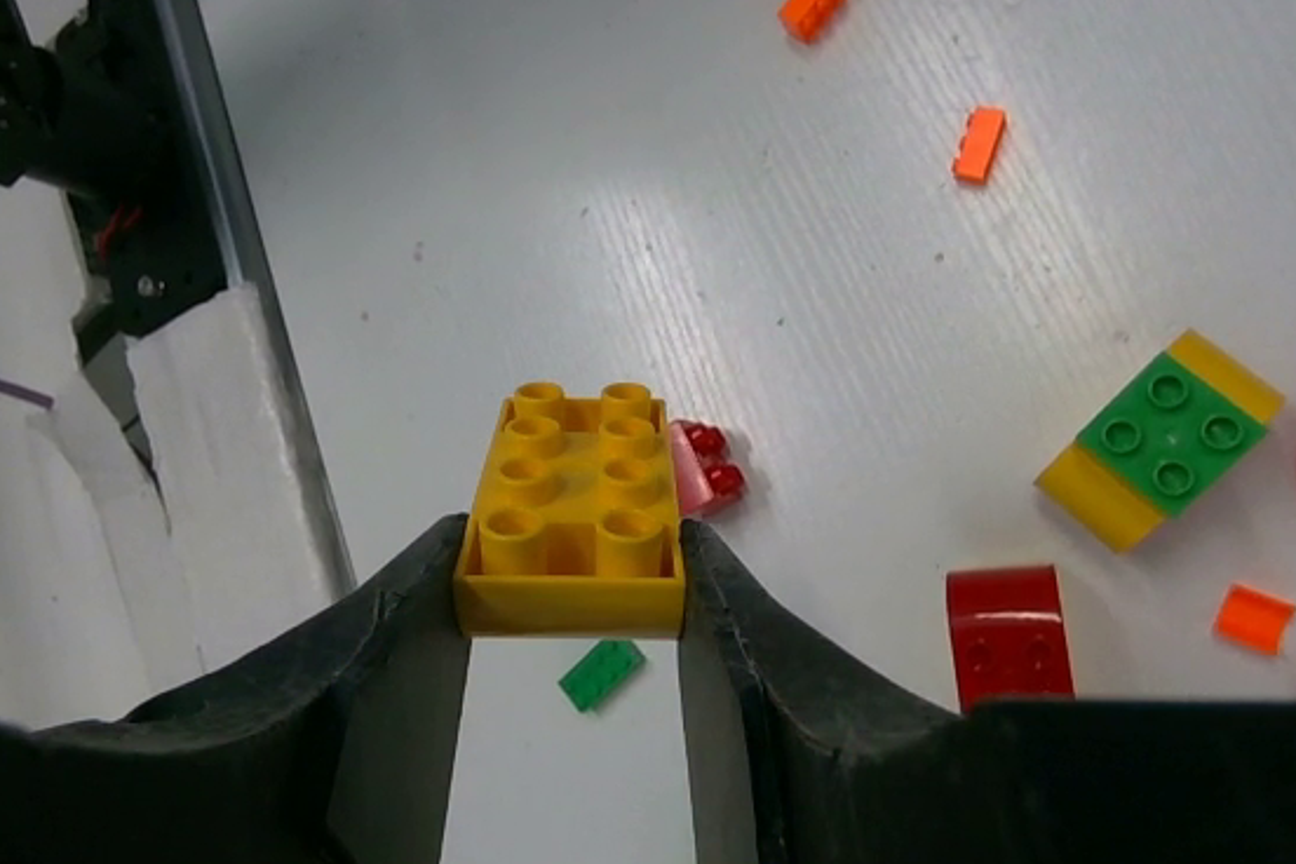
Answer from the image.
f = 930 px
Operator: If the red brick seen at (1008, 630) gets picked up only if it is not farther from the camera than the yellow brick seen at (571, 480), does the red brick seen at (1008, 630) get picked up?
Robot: no
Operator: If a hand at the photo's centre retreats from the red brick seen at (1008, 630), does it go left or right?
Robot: left
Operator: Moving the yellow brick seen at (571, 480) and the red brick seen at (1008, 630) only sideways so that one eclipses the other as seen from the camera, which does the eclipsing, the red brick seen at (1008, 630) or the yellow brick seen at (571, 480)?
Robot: the yellow brick
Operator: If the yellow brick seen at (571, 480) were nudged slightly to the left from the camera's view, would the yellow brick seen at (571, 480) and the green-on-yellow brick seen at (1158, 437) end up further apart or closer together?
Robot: further apart
